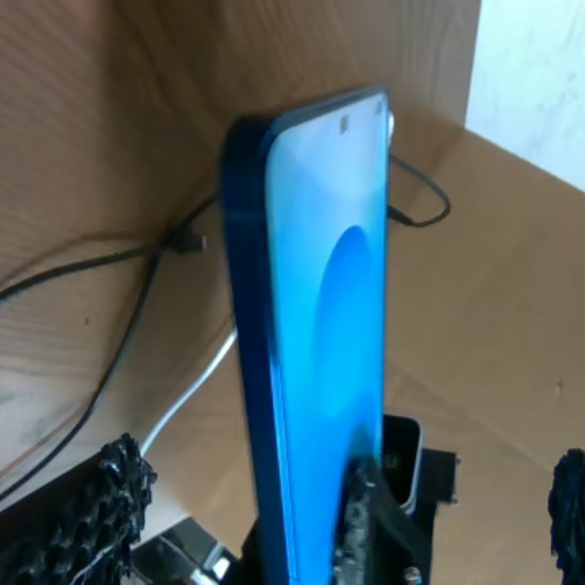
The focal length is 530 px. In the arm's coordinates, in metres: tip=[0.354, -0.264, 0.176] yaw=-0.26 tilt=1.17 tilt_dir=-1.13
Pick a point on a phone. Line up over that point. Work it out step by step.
Phone: at (306, 153)
Where the gripper would land: (285, 436)
Gap right in the image ≈ 0.040 m
Gap up in the image ≈ 0.025 m
Image right, in the arm's axes = (cos(yaw), sin(yaw)) = (cos(-0.26), sin(-0.26)) = (0.966, -0.257)
Image up, in the arm's axes = (-sin(yaw), cos(yaw)) = (0.257, 0.966)
Move = gap right × image right + gap up × image up = 0.040 × (0.966, -0.257) + 0.025 × (0.257, 0.966) = (0.045, 0.014) m
New position = tip + move = (0.354, -0.264) + (0.045, 0.014) = (0.399, -0.250) m
Distance to move = √(0.045² + 0.014²) = 0.047 m
Lined up already (within 0.02 m)? 0.047 ≥ 0.02, so no
